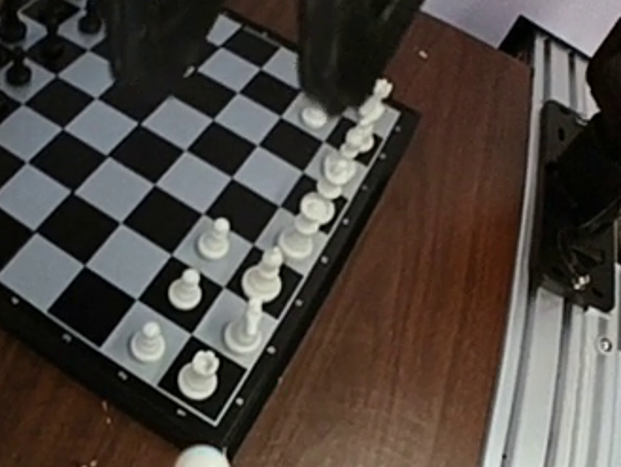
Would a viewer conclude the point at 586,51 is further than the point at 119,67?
Yes

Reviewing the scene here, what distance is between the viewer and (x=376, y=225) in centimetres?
39.2

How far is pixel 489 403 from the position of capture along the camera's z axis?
1.141 feet

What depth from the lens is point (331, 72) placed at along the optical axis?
0.323ft

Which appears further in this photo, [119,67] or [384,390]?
[384,390]

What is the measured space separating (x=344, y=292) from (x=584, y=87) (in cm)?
36.7

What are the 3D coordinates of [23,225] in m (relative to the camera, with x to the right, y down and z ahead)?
(-0.145, -0.003, 0.299)

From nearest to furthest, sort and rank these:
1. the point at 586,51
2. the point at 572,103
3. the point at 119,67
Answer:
the point at 119,67 → the point at 572,103 → the point at 586,51

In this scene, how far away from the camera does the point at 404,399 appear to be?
333 mm

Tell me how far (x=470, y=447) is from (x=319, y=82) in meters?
0.282

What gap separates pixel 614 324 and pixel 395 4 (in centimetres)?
37.1

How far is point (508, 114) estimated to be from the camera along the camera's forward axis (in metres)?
0.505

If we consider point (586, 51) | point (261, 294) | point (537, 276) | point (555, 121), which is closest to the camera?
point (261, 294)

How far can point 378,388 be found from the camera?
1.087 feet

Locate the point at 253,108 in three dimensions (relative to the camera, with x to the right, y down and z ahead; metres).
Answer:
(-0.035, -0.078, 0.393)

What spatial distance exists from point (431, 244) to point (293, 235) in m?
0.108

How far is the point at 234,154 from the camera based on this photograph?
1.204ft

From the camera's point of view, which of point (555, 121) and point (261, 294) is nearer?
point (261, 294)

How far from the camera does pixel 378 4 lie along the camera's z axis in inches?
4.25

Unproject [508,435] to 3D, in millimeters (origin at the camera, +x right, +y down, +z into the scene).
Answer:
(115, 115, 343)

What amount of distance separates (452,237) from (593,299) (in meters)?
0.110

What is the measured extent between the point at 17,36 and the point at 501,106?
0.375m

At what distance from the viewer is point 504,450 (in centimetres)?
33.7
